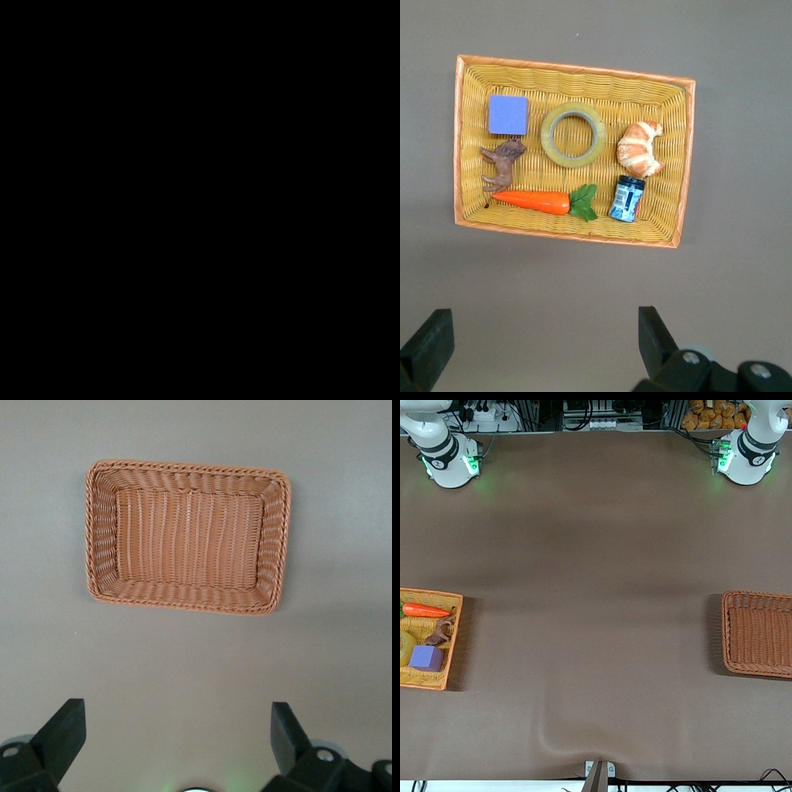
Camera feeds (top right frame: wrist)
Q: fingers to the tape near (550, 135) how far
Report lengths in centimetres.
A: 41.3 centimetres.
